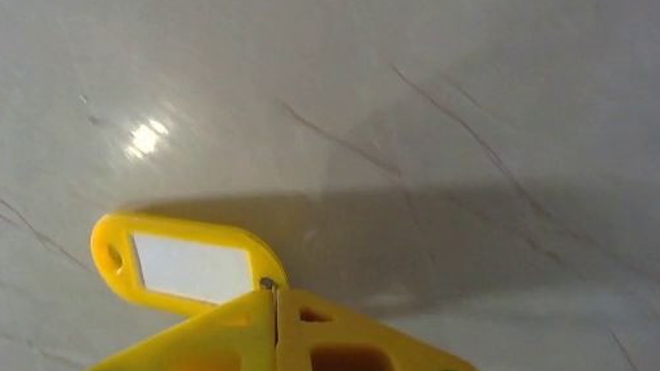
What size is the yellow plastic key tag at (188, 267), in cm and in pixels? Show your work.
Actual span: about 4.4 cm
Endpoints: (93, 254), (285, 281)
Apparent span = sqrt((285 - 93)^2 + (281 - 254)^2) = 194 px
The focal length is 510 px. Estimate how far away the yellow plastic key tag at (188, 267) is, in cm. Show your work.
Distance = focal length * actual span / apparent span = 510 * 4.4 / 194 = 11.6 cm
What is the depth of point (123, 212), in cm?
11.4
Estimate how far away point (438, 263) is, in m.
0.100
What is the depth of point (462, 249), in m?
0.098
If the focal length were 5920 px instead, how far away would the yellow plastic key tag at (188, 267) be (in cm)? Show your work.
Distance = focal length * actual span / apparent span = 5920 * 4.4 / 194 = 134.3 cm
